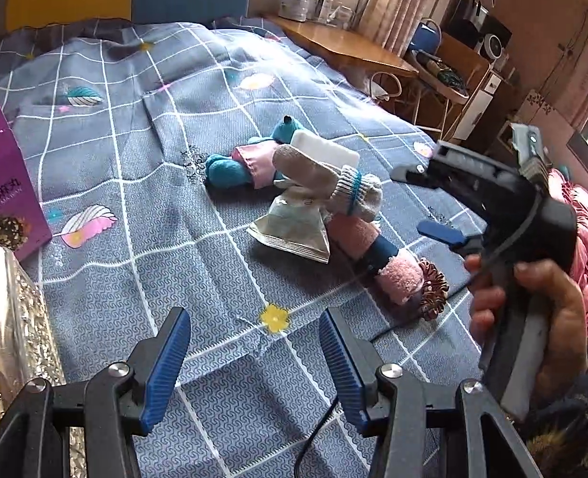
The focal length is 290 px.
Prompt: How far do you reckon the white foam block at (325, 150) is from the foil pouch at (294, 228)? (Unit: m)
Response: Approximately 0.102 m

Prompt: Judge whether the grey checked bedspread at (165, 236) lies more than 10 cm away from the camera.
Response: Yes

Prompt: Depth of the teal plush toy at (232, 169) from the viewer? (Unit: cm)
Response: Approximately 31.9 cm

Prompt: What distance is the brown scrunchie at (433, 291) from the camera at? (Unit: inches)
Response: Approximately 12.0 in

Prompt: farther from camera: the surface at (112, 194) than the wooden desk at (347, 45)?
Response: No

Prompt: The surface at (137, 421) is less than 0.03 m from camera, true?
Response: No

